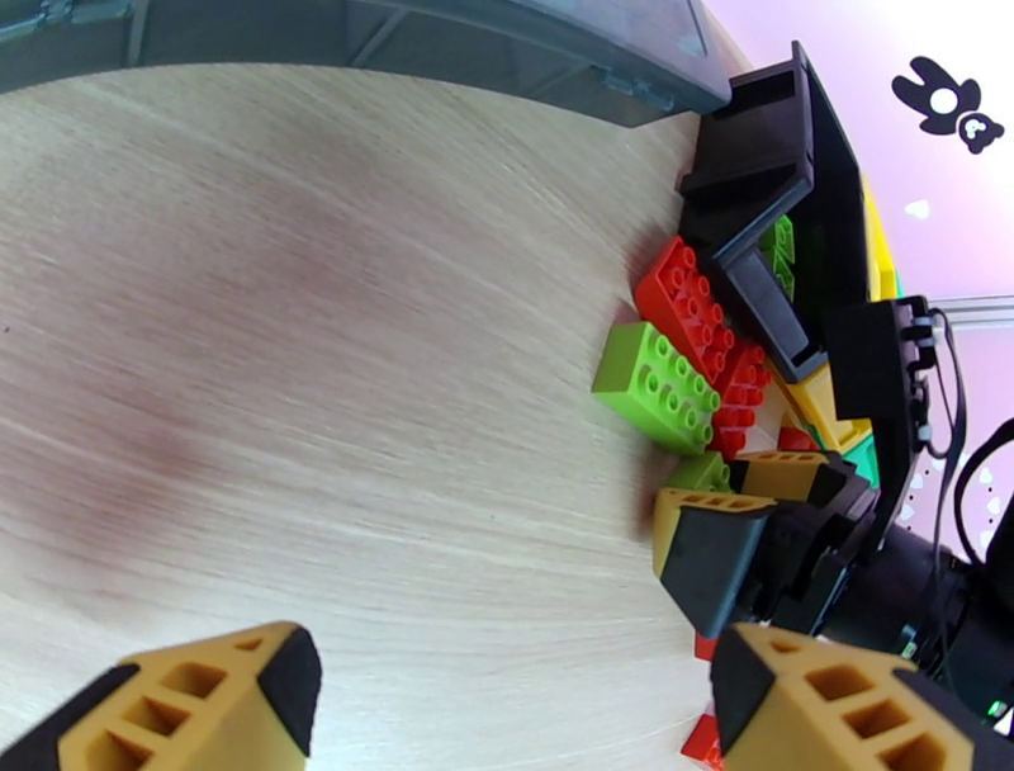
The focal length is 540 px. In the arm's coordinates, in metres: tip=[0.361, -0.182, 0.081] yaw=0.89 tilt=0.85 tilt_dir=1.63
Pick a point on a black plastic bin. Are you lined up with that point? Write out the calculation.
Black plastic bin: pixel (776, 156)
Going straight down, the gripper lands at: (356, 571)
Offset right in the picture ≈ 0.170 m
Offset up in the picture ≈ 0.170 m
Picture right, in the arm's axes = (cos(yaw), sin(yaw)) = (cos(0.89), sin(0.89)) = (0.629, 0.777)
Picture up, in the arm's axes = (-sin(yaw), cos(yaw)) = (-0.777, 0.629)
Move = offset right * picture right + offset up * picture up = 0.170 * (0.629, 0.777) + 0.170 * (-0.777, 0.629) = (-0.025, 0.239) m
Target = tip + move = (0.361, -0.182) + (-0.025, 0.239) = (0.336, 0.057) m
Distance to move = sqrt((-0.025)^2 + 0.239^2) = 0.240 m
Lined up (within 0.02 m)? 0.240 >= 0.02, so no
